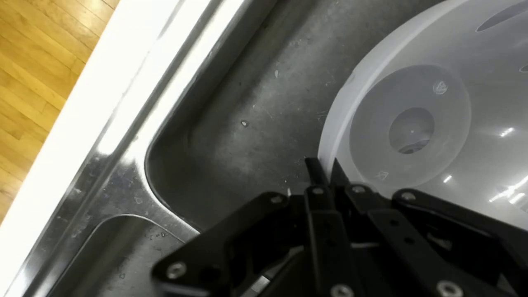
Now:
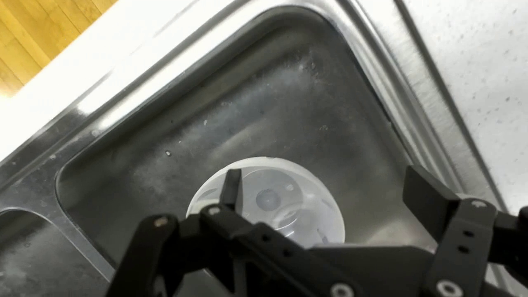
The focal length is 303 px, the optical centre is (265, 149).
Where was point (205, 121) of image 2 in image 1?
[276, 72]
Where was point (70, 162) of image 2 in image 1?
[156, 142]
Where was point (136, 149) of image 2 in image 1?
[209, 129]
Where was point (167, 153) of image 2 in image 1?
[243, 124]
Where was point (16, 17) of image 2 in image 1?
[43, 81]
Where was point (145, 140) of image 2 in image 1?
[217, 115]
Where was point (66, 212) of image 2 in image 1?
[164, 202]
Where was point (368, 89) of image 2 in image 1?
out of view
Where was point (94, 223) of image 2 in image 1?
[194, 212]
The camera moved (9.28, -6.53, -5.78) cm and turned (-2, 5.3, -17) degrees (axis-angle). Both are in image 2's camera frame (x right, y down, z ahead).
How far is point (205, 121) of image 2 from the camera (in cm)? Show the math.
Same point in image 1: (276, 72)
Lens distortion: small
Corrected for the turn = (276, 72) rotated by (2, -5.3, 17) degrees = (272, 64)
Shift in x = 272 - 205 = 67 px
Pixels from centre = 272 - 265 = 7 px
Depth = (focal length * move right - pixels from centre * move ahead) / shift = (303 * 9.28 - 7 * (-5.78)) / 67 = (2811.84 - (-40.46)) / 67 = 2852.3 / 67 = 42.6 cm
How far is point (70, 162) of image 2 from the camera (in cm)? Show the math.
Same point in image 1: (156, 142)
Lens distortion: small
Corrected for the turn = (156, 142) rotated by (2, -5.3, 17) degrees = (132, 94)
Shift in y = 94 - 162 = -68 px
Pixels from centre = 94 - 149 = -55 px
Depth = (focal length * move down - pixels from centre * move ahead) / shift = (303 * (-6.53) - (-55) * (-5.78)) / (-68) = (-1978.59 - 317.9) / (-68) = -2296.49 / (-68) = 33.8 cm
